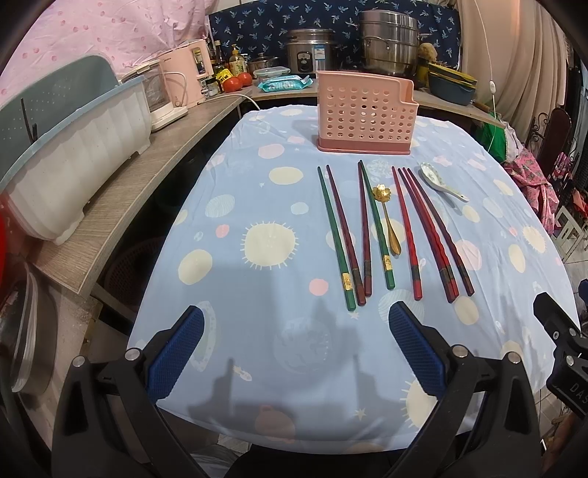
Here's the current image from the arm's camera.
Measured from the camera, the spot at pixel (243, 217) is 30 cm away.
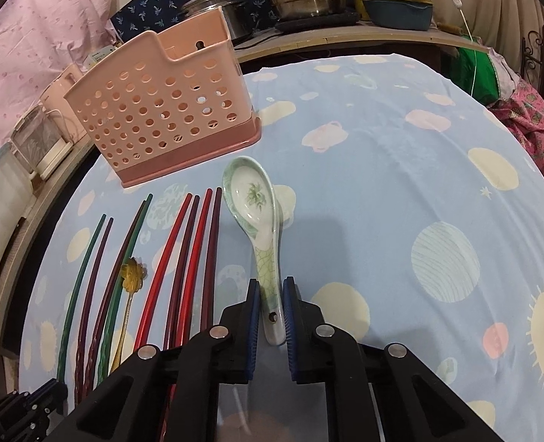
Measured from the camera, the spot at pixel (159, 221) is 19 cm away.
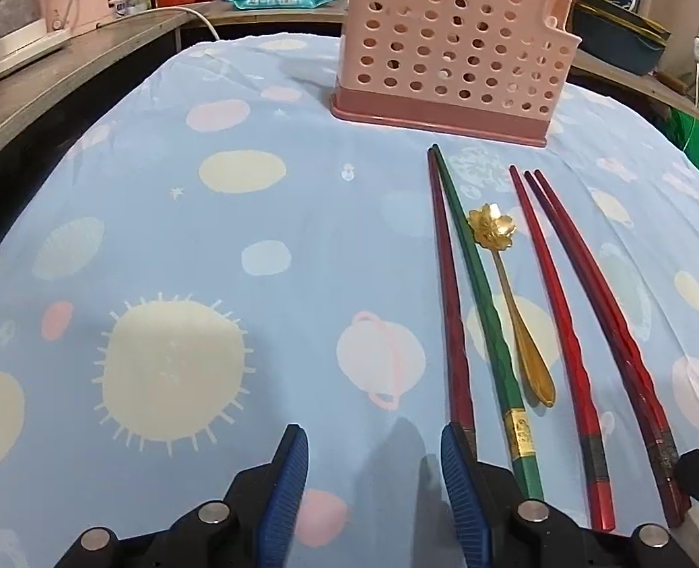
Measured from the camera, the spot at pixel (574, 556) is 5 cm away.
